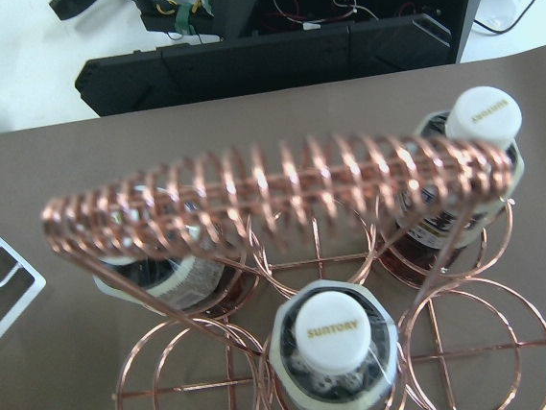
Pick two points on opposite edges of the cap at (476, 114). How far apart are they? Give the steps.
Real span: about 3.1 cm
Edges: (451, 109), (521, 123)
Span in the image = sqrt((521 - 451)^2 + (123 - 109)^2) = 71 px
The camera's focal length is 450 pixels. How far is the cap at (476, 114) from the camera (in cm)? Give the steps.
Depth = focal length * real span / span in the image = 450 * 3.1 / 71 = 19.6 cm
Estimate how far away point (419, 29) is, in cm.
43.9
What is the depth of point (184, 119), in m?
0.466
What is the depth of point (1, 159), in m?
0.465
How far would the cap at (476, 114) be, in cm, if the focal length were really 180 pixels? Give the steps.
Depth = focal length * real span / span in the image = 180 * 3.1 / 71 = 7.9 cm
